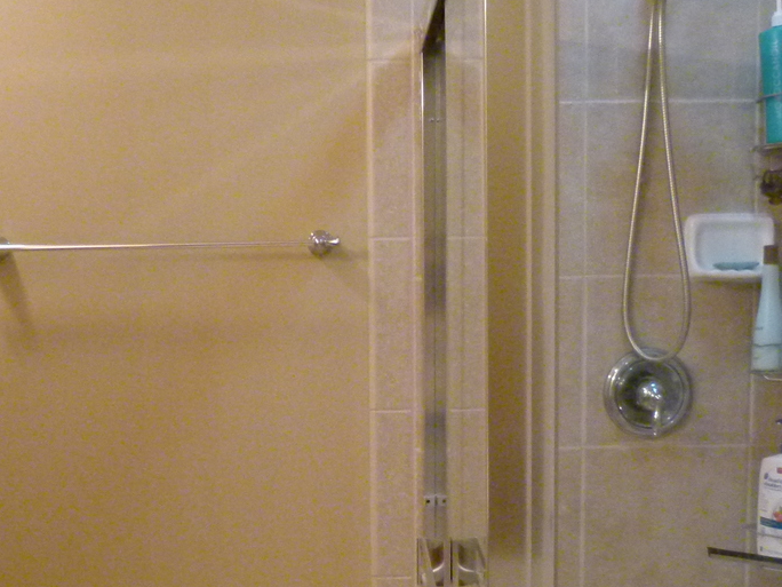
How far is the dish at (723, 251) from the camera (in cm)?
223.9
